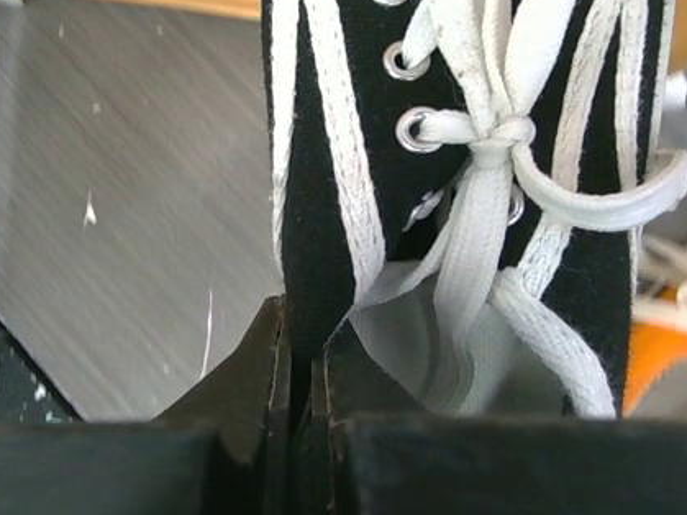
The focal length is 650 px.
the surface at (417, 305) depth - 0.116 m
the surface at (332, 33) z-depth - 0.108 m
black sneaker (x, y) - (486, 79)
